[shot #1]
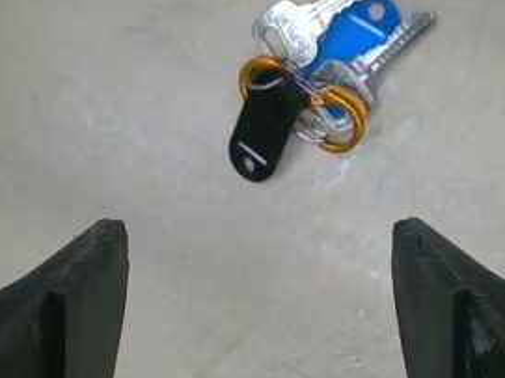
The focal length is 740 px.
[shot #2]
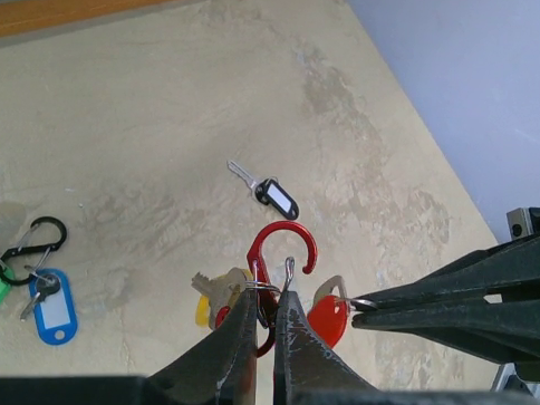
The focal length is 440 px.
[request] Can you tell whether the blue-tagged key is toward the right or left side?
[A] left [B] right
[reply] A
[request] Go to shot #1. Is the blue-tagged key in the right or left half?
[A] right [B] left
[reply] A
